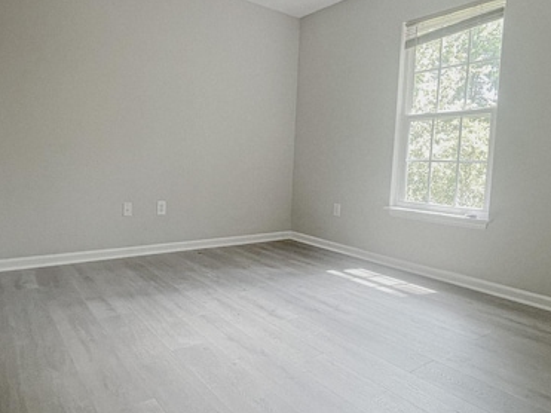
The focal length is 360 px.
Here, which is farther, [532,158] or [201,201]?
[201,201]

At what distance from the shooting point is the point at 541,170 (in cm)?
247

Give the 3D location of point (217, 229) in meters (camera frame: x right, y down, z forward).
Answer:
(-0.62, 0.23, 3.79)

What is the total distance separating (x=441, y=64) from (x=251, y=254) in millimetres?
2302

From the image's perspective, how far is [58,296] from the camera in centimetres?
222

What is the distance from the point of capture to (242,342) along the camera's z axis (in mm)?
1789

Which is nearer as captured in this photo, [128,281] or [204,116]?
[128,281]

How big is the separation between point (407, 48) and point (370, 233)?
1.67 m

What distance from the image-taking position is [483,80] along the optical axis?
2737 millimetres

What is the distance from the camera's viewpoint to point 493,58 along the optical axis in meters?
2.68

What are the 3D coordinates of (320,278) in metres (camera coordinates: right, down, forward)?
(0.33, 0.55, 2.87)

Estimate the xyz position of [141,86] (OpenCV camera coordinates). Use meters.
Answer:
(-1.20, -1.07, 3.13)

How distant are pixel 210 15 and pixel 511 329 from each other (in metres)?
3.46

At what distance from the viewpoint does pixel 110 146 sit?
304cm

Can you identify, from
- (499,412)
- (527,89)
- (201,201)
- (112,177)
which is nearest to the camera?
(499,412)

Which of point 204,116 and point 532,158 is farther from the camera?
point 204,116

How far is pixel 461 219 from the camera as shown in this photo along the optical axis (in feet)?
9.31

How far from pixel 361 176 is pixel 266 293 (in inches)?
64.6

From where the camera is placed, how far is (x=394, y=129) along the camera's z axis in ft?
10.7

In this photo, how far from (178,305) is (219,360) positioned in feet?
2.27

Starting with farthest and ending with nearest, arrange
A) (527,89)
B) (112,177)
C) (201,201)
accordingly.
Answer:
1. (201,201)
2. (112,177)
3. (527,89)

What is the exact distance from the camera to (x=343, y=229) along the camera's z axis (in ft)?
12.3

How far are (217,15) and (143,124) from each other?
4.40ft
